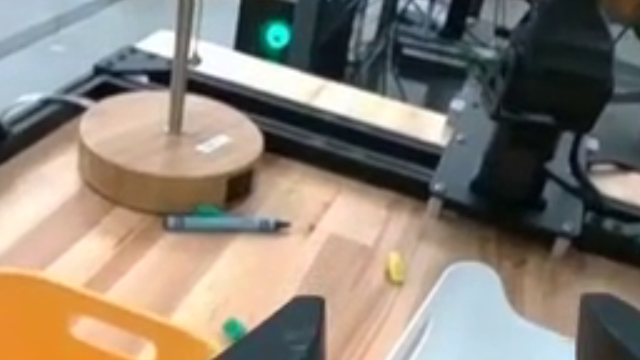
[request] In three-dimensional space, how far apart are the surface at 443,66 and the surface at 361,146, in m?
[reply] 2.010 meters
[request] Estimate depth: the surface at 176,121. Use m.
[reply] 0.643 meters
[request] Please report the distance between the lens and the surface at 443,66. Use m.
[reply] 2.681 meters
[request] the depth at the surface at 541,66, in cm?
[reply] 58.9 centimeters
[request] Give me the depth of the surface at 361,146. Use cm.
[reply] 73.7 centimeters
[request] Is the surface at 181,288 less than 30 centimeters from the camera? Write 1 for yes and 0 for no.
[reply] 0
